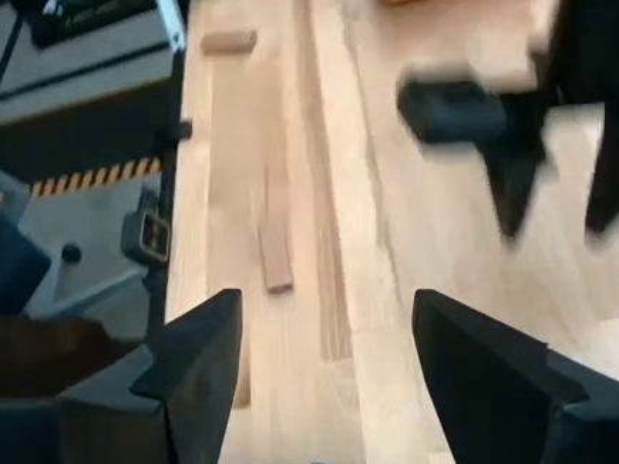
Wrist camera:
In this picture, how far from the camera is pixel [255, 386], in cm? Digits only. 40.3
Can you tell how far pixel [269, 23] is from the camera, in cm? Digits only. 61.0
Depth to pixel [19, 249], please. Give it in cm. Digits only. 99.4
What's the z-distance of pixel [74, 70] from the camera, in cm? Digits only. 220.0
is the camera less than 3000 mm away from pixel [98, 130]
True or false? true
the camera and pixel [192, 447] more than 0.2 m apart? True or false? false
